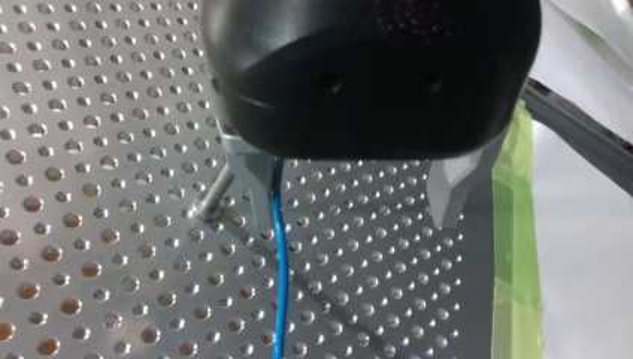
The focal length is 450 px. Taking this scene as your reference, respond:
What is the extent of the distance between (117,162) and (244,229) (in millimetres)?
83

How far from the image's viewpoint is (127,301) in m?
0.234

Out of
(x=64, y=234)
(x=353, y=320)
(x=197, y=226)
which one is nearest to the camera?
(x=64, y=234)

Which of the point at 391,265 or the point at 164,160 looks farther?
the point at 391,265

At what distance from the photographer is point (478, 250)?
0.369m

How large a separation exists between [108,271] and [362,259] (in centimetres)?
15.8

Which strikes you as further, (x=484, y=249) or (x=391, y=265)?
(x=484, y=249)

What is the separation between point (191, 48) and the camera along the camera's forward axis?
12.73 inches

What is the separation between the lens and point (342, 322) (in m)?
0.285

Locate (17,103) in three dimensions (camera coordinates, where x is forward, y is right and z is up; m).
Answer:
(0.251, -0.168, 0.050)

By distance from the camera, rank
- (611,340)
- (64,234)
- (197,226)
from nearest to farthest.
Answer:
(64,234) → (197,226) → (611,340)

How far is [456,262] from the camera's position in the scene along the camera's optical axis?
0.352 meters

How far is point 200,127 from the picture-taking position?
0.978 ft

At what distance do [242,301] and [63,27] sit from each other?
203mm

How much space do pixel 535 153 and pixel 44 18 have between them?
43.5 centimetres

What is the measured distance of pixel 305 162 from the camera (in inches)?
12.84

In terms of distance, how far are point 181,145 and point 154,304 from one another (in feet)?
0.330

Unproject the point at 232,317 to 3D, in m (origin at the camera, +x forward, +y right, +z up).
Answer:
(0.254, -0.050, -0.069)

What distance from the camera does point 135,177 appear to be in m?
0.264

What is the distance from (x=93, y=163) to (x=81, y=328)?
0.090 m

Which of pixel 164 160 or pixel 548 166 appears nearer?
pixel 164 160

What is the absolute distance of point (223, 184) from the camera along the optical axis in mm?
248

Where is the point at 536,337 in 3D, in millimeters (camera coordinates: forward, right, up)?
(356, 168, -112)
